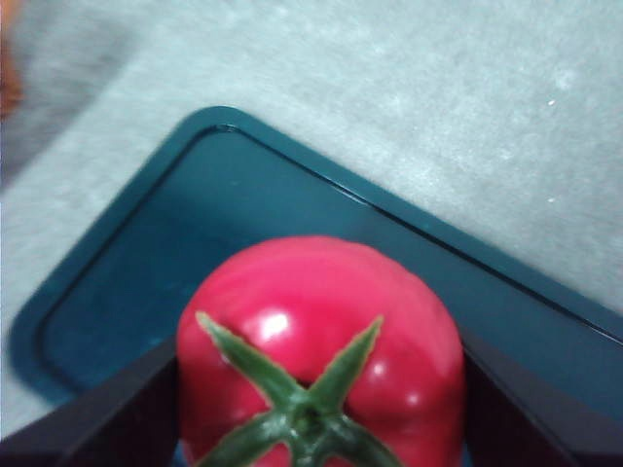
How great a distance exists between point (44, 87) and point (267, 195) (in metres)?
0.146

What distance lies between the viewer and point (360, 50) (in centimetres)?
25.7

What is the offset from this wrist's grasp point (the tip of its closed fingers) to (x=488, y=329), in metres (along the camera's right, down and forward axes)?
(0.075, 0.014, 0.075)

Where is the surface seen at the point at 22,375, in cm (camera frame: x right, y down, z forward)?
(-12.7, 6.2, 18.9)

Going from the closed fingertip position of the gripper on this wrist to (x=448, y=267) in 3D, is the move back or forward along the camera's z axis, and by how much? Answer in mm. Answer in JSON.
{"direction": "forward", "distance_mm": 85}

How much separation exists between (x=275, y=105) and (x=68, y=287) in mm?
139

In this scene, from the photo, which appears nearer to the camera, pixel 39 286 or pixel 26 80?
pixel 39 286

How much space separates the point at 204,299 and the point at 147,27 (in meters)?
0.226

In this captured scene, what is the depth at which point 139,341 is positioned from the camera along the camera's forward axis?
197 mm

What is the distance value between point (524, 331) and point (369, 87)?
15.0 centimetres

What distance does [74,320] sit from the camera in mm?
200

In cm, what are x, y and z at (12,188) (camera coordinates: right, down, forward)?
(-15.8, -2.3, 22.7)

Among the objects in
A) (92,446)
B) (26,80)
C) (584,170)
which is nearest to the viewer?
(92,446)

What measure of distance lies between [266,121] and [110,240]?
3.96 inches

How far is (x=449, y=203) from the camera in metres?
0.223

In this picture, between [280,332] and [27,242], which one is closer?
[280,332]

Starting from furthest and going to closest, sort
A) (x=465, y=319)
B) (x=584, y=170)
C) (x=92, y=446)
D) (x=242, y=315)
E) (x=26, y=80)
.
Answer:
(x=26, y=80)
(x=584, y=170)
(x=465, y=319)
(x=242, y=315)
(x=92, y=446)

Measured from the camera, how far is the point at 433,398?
0.288ft

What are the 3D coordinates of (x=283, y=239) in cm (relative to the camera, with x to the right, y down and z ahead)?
(-0.9, 0.2, 11.1)

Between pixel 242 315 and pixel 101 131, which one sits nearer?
pixel 242 315

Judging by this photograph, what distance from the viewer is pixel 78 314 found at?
0.201 meters

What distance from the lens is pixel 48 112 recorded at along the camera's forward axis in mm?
243

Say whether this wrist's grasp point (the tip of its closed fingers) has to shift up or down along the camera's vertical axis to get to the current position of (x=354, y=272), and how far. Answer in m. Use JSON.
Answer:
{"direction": "up", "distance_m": 0.021}

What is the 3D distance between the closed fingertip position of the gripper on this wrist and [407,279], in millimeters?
35

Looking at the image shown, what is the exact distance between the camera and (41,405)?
0.626 ft

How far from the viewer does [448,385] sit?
9.1 centimetres

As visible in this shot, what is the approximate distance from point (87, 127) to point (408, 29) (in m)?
0.191
